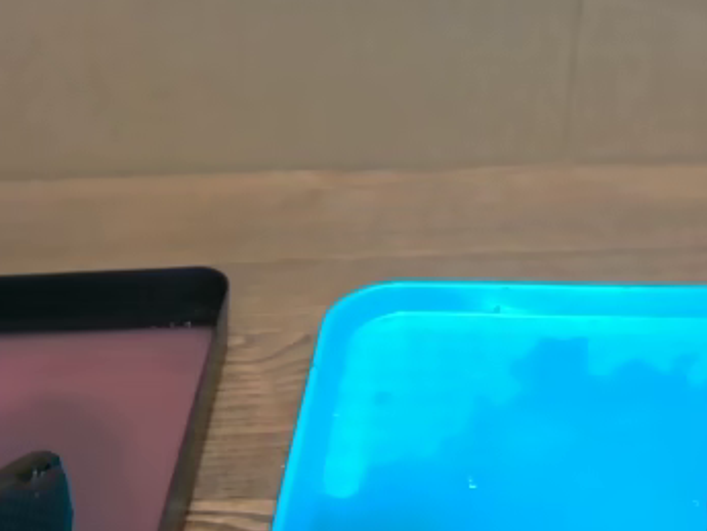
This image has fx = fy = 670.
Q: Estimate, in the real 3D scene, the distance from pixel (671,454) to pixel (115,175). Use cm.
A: 53.2 cm
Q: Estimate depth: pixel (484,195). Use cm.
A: 55.0 cm
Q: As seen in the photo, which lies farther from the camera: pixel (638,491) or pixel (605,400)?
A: pixel (605,400)
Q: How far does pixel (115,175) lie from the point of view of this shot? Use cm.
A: 64.1 cm
